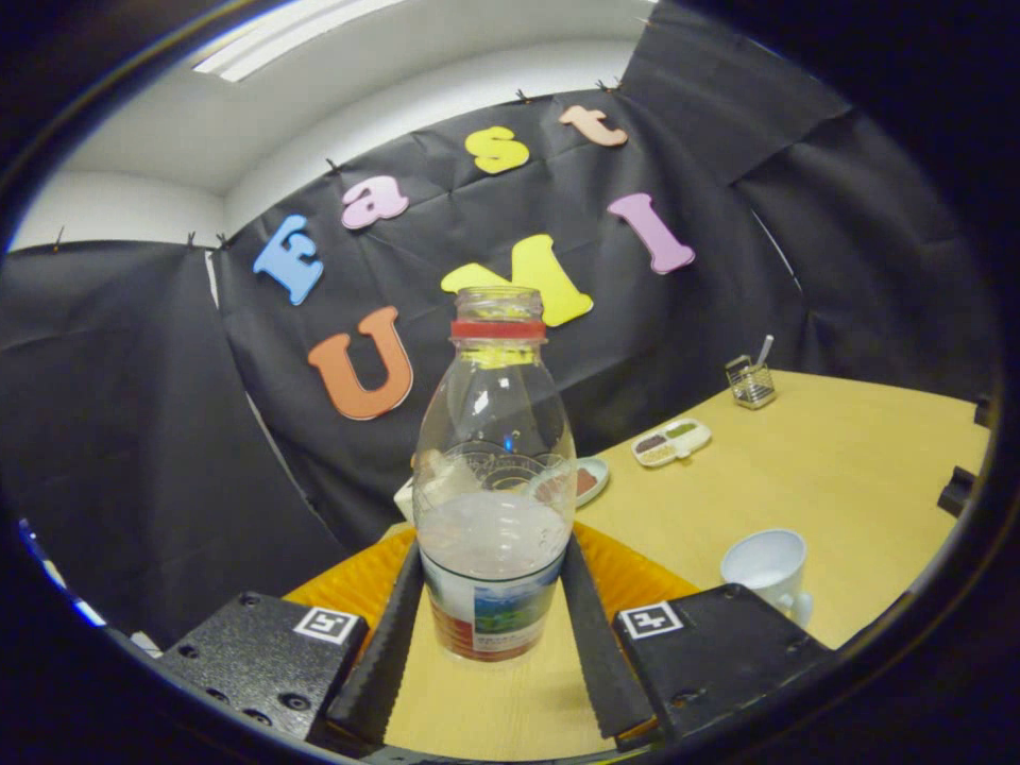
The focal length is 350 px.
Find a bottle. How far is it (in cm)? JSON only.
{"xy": [494, 479], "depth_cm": 10.0}
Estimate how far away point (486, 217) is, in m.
0.902
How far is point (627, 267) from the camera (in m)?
0.844
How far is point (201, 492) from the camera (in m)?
0.656
